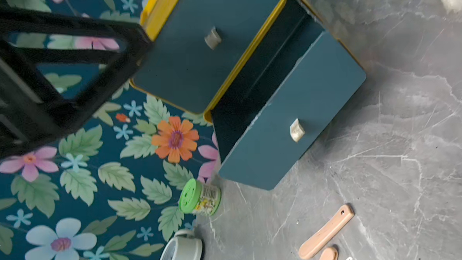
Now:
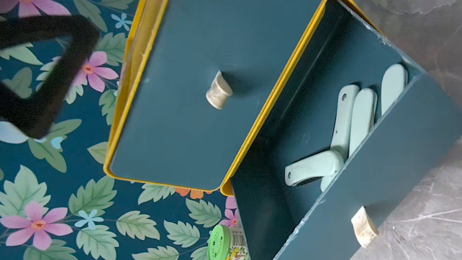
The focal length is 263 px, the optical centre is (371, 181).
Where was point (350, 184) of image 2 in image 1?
[288, 97]
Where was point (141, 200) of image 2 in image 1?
[123, 155]
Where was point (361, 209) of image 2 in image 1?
[296, 120]
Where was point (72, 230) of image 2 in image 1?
[58, 168]
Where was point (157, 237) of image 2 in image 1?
[132, 189]
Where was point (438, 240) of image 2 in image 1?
[357, 170]
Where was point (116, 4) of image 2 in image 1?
out of view
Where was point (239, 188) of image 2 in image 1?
[217, 118]
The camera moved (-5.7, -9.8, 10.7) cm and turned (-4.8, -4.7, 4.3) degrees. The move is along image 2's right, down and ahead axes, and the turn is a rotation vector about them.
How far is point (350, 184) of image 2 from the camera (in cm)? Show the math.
Same point in image 1: (288, 97)
Lens distortion: small, but non-square pixels can throw off triangulation
Estimated depth ≈ 15.8 cm
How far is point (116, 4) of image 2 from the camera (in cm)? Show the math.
Same point in image 1: out of view, so can't triangulate
Estimated depth ≈ 46.0 cm
